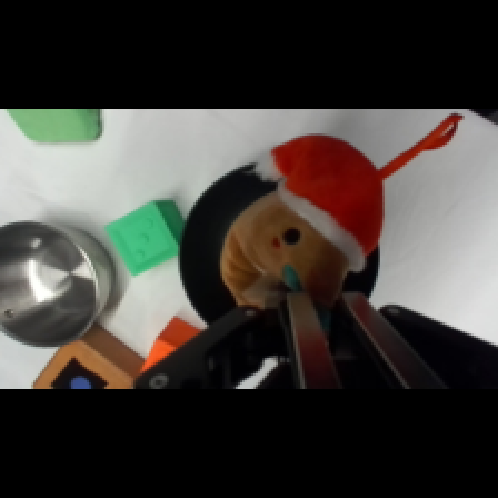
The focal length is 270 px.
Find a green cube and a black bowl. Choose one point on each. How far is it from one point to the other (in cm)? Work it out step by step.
Green cube: at (145, 234), depth ≈ 25.3 cm
Black bowl: at (203, 227), depth ≈ 25.9 cm
Gap in the image plane ≈ 5.4 cm
Depth gap = 25.9 - 25.3 = 0.6 cm
Distance = √(gap in the image plane² + depth gap²) = √(5.4² + 0.6²) = 5.4 cm
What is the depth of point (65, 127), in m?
0.273
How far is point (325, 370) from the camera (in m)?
0.073
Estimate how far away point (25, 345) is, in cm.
33.9
